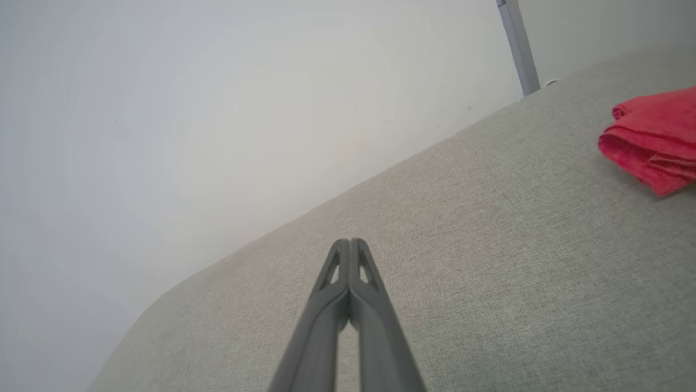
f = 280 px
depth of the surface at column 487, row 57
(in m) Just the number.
0.532

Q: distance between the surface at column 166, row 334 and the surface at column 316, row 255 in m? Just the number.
0.305

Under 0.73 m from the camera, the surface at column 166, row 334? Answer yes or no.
Yes

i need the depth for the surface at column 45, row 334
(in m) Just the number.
0.648

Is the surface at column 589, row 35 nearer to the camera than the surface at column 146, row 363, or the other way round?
surface at column 146, row 363

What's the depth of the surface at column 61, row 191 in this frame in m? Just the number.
0.536

